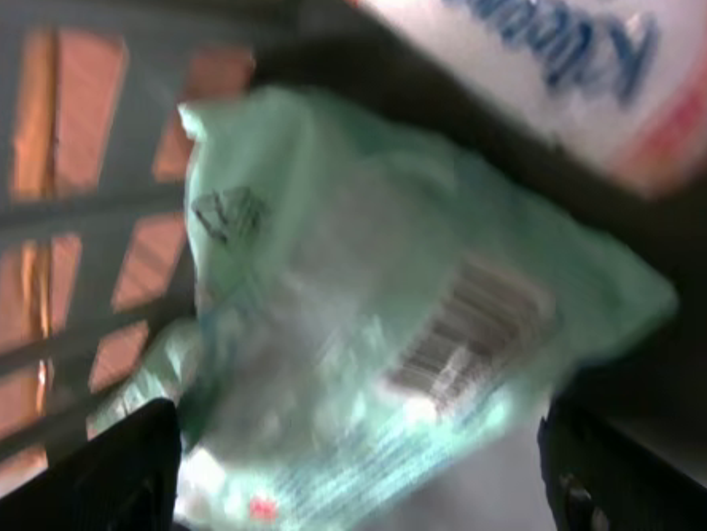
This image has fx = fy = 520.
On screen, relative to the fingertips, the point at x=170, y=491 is lower.
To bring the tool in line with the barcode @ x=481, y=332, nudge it right.
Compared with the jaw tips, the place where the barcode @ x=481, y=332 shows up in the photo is higher.
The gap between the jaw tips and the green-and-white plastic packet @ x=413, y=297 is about 34 millimetres.
